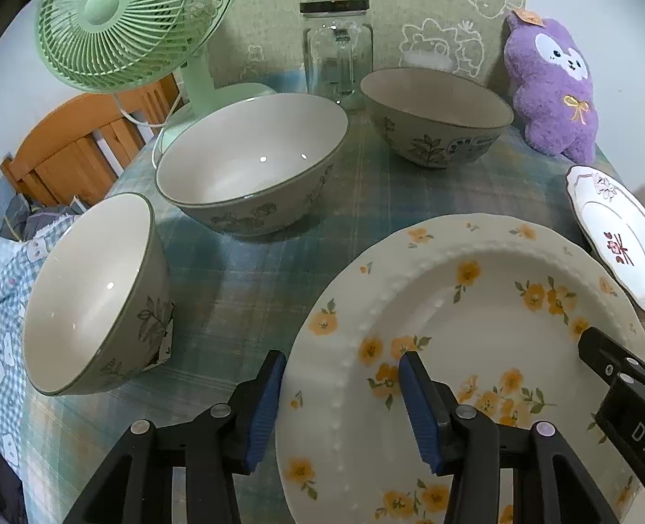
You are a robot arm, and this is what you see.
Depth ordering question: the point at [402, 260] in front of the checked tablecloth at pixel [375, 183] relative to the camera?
yes
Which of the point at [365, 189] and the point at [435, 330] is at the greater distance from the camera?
the point at [365, 189]
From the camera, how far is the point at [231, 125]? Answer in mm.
roughly 190 mm
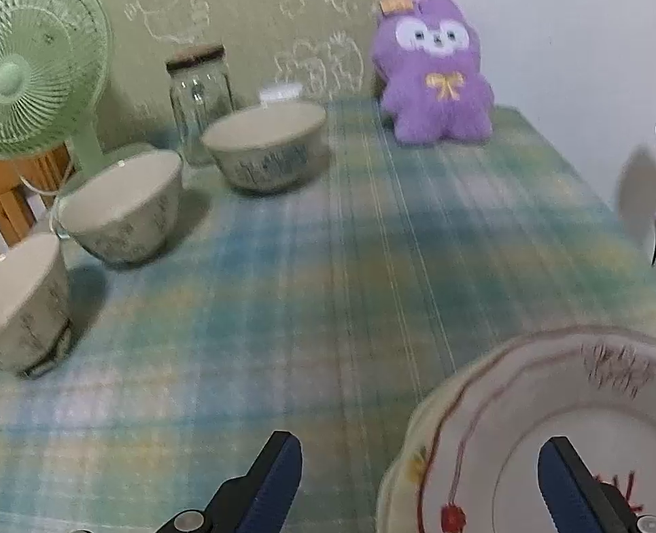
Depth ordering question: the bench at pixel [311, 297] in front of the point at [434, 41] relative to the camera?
yes
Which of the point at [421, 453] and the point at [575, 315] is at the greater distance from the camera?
the point at [575, 315]
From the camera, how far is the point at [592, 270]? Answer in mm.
roughly 279 mm
